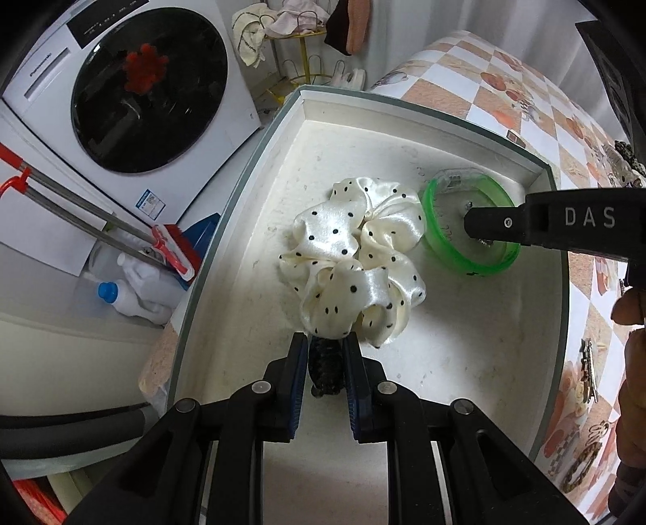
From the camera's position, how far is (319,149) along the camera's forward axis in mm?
168

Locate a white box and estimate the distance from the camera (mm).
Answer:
[464,125], 136 mm

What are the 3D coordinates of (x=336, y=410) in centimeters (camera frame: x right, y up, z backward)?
(0.6, -7.4, -12.3)

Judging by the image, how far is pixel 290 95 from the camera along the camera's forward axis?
0.14m

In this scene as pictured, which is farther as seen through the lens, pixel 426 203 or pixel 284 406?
pixel 426 203

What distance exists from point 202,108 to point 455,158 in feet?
2.48

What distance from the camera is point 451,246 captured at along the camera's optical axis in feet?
0.41

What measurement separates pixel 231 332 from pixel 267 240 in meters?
0.06

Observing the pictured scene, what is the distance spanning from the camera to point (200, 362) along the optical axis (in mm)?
123

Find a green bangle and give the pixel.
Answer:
(468, 267)

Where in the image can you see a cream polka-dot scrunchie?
(355,263)

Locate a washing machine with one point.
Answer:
(133, 89)

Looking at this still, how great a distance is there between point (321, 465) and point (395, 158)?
8.22 inches

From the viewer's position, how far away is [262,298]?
0.14 meters

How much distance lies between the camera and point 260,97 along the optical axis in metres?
0.96

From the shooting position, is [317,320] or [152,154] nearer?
[317,320]

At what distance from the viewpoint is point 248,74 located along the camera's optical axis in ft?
2.62

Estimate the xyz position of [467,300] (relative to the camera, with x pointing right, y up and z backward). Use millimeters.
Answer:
(86, -15, -133)

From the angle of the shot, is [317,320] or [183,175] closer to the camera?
[317,320]

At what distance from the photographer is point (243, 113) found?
0.74 metres

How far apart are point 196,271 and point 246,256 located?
21.11 inches

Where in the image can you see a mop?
(81, 214)
